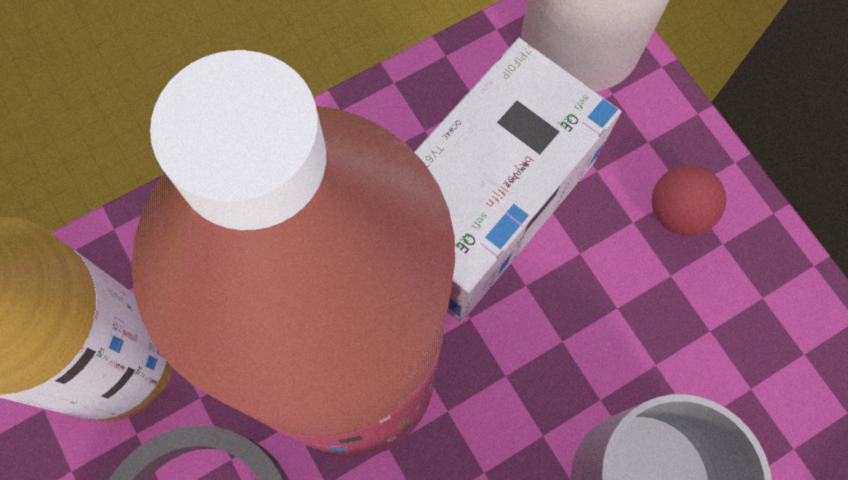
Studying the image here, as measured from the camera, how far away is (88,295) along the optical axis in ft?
1.074

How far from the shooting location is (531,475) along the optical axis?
16.89 inches

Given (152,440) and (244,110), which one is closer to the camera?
(244,110)

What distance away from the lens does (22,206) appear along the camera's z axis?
1160 millimetres

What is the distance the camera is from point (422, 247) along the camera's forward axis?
0.205 m

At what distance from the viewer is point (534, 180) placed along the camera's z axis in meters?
0.403

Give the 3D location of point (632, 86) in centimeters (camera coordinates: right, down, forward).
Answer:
(12.8, -9.4, 49.9)

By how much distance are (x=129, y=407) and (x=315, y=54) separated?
901 mm

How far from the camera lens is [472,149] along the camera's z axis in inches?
16.05

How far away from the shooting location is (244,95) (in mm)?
149

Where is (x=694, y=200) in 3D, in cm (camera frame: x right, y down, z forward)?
(14.5, -2.1, 43.6)

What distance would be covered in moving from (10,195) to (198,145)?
1159 mm

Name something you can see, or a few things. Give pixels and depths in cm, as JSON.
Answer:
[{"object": "bottle", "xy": [293, 257], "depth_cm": 17.1}]

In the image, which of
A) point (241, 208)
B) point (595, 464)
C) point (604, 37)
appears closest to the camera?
point (241, 208)

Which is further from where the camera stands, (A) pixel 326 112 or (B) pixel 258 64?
(A) pixel 326 112

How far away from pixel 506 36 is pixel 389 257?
1.142 ft

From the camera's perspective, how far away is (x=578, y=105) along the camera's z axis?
1.364 ft

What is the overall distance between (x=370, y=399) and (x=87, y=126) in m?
1.108
